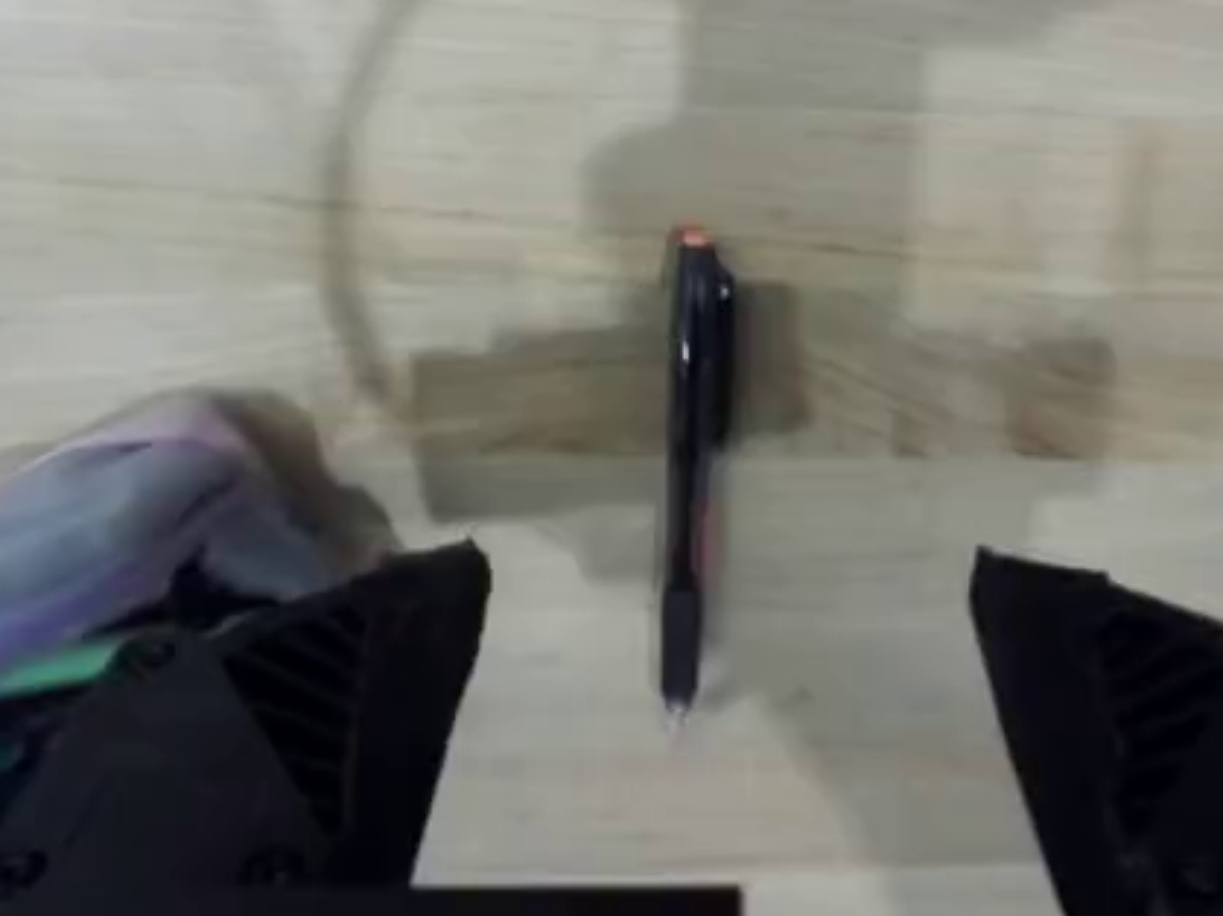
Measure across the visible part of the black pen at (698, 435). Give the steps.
Real span: about 13.3 cm
Endpoints: (693, 701), (702, 232)
Span in the image = sqrt((702 - 693)^2 + (701 - 232)^2) = 469 px
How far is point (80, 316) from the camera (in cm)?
26.5
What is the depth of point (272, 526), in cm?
25.3
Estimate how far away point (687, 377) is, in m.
0.276
